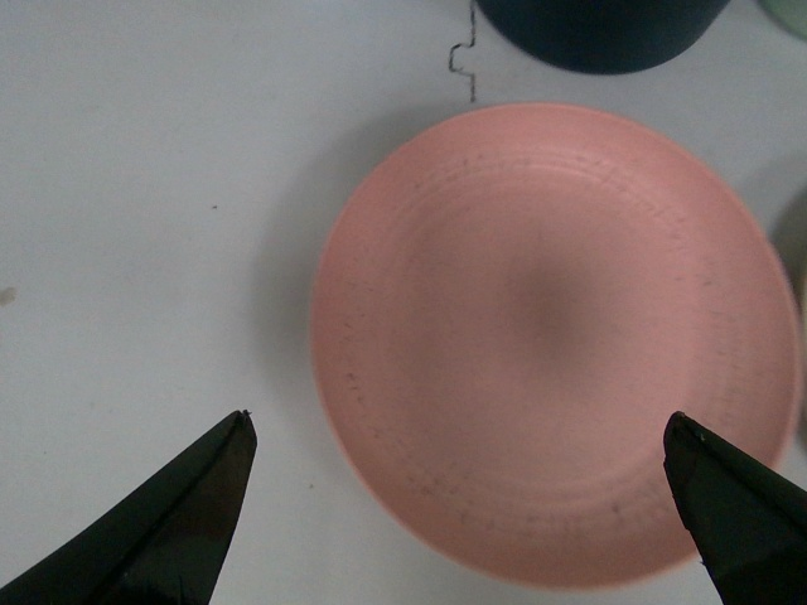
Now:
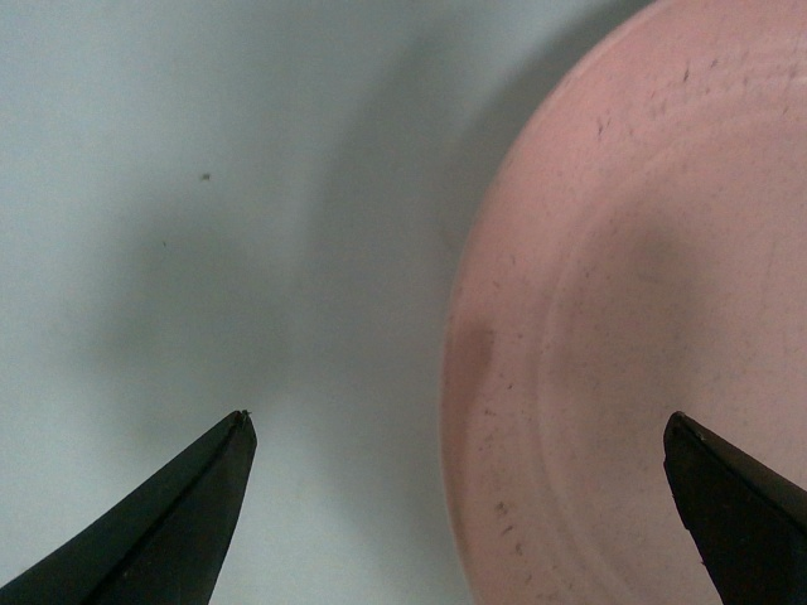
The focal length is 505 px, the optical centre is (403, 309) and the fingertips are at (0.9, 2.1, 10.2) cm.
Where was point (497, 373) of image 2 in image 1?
[355, 307]
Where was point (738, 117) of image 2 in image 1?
[498, 183]
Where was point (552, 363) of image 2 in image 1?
[389, 305]
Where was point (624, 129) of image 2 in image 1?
[432, 187]
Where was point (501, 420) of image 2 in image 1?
[356, 332]
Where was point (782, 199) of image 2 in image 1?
[522, 225]
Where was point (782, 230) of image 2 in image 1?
[520, 243]
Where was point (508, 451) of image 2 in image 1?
[359, 349]
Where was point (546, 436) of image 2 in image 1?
[383, 345]
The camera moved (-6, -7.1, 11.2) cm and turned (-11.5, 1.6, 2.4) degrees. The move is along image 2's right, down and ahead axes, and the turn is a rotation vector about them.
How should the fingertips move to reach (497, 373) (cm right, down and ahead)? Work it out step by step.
In image 1: (355, 307)
Lens distortion: small
With the camera's turn undone = (355, 307) rotated by (11.5, -1.6, -2.4) degrees = (337, 206)
Parallax in y = 206 − 373 = -167 px
Pixels from centre = 206 − 309 = -103 px
Depth = (focal length × move down − pixels from centre × move ahead) ÷ parallax = (505 × (-7.1) − (-103) × 11.2) ÷ (-167) = (-3585.5 − (-1153.6)) ÷ (-167) = -2431.9 ÷ (-167) = 14.6 cm
Right of the camera = (x − centre x) × depth ÷ focal length = (497 − 403) × 14.6 ÷ 505 = 2.7 cm
Down from the camera = (y − centre y) × depth ÷ focal length = (373 − 309) × 14.6 ÷ 505 = 1.9 cm
Offset = (right, down, depth) − fingertips = (2.7, 1.9, 14.6) − (0.9, 2.1, 10.2) = (1.8, -0.2, 4.4) cm
Between the fingers? no
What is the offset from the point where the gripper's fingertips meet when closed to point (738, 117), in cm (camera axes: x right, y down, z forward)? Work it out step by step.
In image 1: (498, 183)
Lens distortion: small
With the camera's turn undone = (498, 183) rotated by (11.5, -1.6, -2.4) degrees = (482, 65)
Parallax in x = 482 − 738 = -256 px
Pixels from centre = 482 − 403 = 79 px
Depth = (focal length × move right − pixels from centre × move ahead) ÷ parallax = (505 × (-6) − 79 × 11.2) ÷ (-256) = (-3030 − 884.8) ÷ (-256) = -3914.8 ÷ (-256) = 15.3 cm
Right of the camera ≈ 10.3 cm
Down from the camera ≈ -5.9 cm
Offset = (right, down, depth) − fingertips = (10.3, -5.9, 15.3) − (0.9, 2.1, 10.2) = (9.4, -8.0, 5.1) cm
Between the fingers? no
